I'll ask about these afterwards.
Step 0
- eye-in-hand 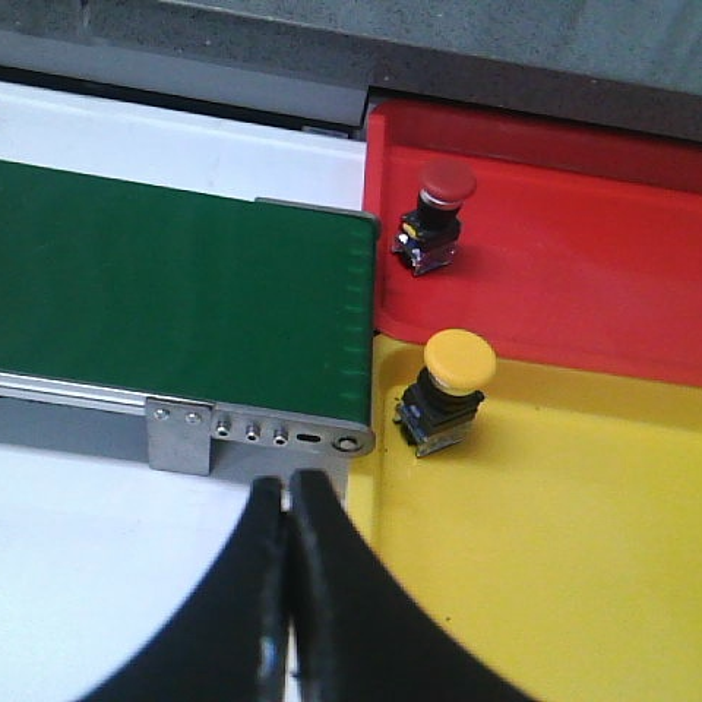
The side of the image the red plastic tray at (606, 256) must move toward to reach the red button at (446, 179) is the left.
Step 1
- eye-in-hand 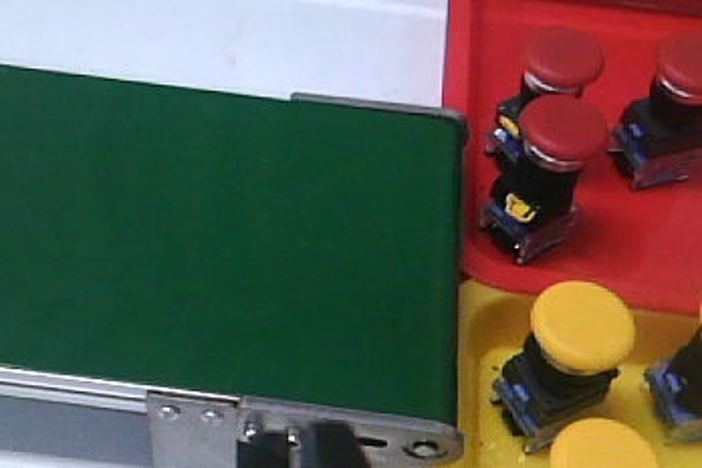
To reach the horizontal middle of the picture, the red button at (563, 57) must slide left.
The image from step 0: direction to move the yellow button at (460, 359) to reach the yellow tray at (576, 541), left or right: right
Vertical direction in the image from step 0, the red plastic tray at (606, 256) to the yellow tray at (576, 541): down.
